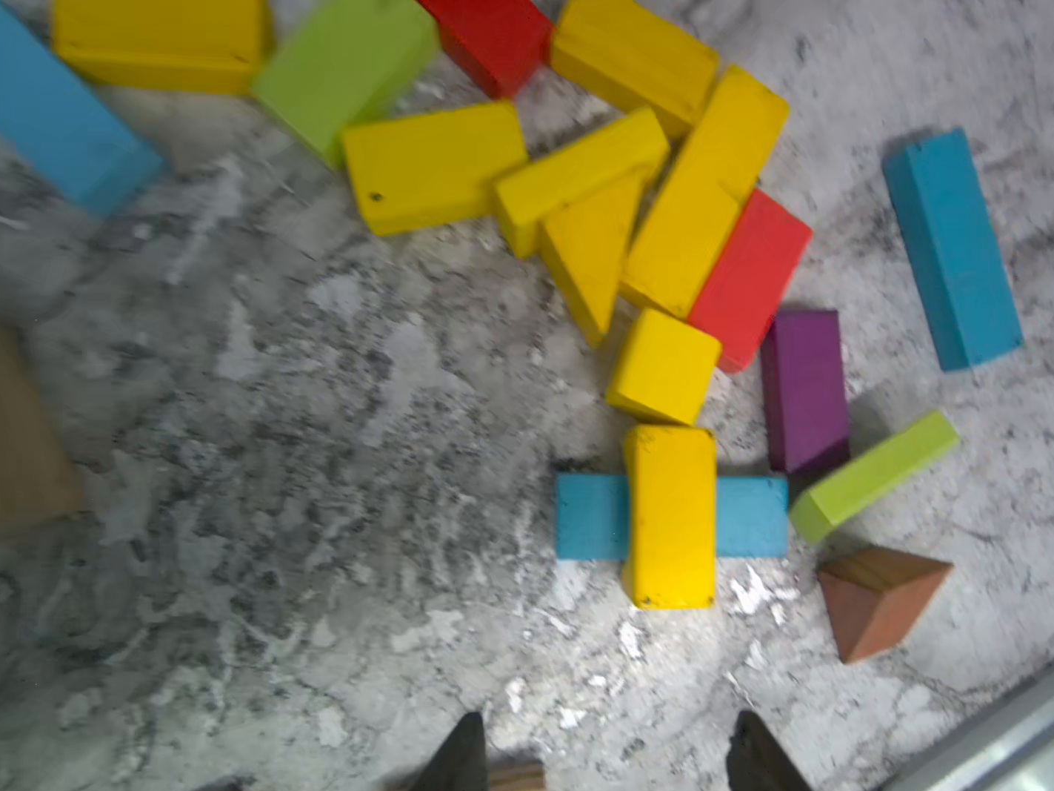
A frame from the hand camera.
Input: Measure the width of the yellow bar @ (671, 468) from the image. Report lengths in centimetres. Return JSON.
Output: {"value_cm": 2.9}
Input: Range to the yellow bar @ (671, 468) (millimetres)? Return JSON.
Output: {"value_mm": 165}
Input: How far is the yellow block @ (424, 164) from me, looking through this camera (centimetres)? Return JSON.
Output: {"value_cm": 16.8}
